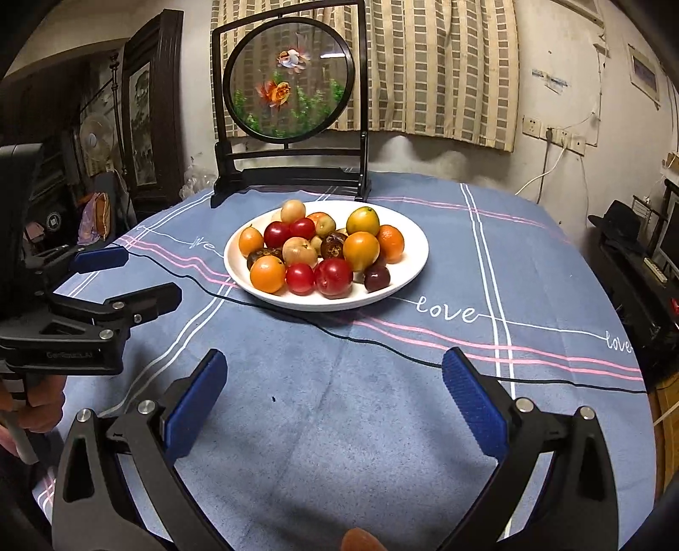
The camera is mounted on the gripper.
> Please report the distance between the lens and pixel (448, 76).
731 mm
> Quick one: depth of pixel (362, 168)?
489 mm
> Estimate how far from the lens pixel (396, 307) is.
265 mm
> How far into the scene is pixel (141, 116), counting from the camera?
1107 mm
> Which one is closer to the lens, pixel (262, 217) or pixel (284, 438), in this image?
pixel (284, 438)
